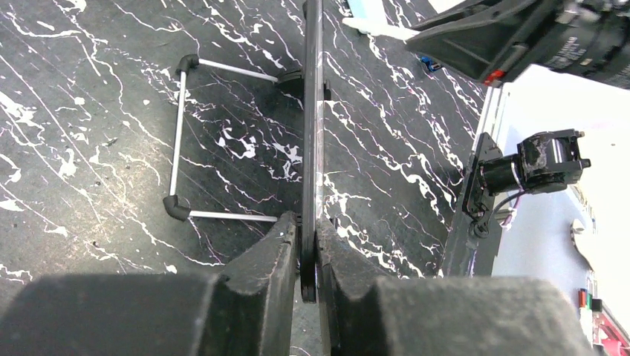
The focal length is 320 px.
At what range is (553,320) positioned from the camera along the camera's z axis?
3.0 centimetres

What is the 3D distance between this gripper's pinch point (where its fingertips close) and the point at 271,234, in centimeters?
4.1

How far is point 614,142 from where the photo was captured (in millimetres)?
441

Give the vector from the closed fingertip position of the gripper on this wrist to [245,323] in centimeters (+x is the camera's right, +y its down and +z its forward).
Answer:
(-0.8, 0.5, -9.9)

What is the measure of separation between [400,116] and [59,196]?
426mm

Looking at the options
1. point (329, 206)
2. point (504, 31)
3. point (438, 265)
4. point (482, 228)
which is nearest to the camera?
point (504, 31)

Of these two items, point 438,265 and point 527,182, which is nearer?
point 438,265

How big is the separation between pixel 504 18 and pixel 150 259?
34.3 cm

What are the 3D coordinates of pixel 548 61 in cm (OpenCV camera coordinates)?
(20.8, -10.4, 27.5)

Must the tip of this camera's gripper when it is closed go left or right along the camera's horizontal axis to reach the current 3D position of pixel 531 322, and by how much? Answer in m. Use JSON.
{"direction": "right", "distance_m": 0.023}

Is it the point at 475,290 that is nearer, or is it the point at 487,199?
the point at 475,290

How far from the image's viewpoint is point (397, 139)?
468mm

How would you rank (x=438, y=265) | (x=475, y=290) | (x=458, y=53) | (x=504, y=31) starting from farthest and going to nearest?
1. (x=438, y=265)
2. (x=458, y=53)
3. (x=504, y=31)
4. (x=475, y=290)

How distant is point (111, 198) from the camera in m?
0.249

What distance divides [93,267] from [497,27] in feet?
1.213

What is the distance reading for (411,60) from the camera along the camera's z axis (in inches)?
21.35

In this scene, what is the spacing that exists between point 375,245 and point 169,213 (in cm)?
24.2

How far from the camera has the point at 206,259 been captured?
27.9cm

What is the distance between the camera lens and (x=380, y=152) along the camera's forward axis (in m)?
0.442

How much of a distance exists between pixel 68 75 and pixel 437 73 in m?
0.548

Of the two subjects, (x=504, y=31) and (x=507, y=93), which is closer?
(x=504, y=31)

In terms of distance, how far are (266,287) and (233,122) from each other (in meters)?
0.279

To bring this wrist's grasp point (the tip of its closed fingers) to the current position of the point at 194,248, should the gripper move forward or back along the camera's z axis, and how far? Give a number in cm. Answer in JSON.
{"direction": "forward", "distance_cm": 12.6}

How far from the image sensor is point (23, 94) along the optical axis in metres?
0.233

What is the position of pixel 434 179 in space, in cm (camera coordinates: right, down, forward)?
(19.5, -0.2, 50.0)

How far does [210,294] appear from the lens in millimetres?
39

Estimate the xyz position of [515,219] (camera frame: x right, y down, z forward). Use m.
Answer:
(0.410, 0.077, 0.630)
